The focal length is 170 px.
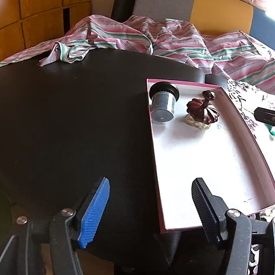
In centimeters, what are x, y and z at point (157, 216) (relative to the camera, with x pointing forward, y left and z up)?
(19.8, -2.5, -10.4)

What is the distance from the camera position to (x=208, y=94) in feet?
0.841

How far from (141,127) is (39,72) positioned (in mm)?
405

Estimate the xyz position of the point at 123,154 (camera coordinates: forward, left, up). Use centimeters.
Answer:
(26.0, 2.3, -2.6)

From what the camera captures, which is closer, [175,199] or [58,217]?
[58,217]

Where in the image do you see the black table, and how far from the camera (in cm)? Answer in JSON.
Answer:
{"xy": [57, 123], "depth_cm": 29.7}

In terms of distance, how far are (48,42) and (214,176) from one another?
2.773 ft

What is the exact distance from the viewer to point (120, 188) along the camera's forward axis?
0.222 meters

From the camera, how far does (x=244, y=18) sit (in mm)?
635

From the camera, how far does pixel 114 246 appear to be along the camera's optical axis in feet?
0.556

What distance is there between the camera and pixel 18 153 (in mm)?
244

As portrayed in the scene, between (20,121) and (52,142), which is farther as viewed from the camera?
(20,121)

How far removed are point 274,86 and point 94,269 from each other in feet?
2.704

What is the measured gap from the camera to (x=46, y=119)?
0.303 metres

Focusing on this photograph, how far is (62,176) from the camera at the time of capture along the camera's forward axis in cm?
22.8

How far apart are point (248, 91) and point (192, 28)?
49.0 cm

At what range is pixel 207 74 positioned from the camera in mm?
483

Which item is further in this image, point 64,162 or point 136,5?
point 136,5
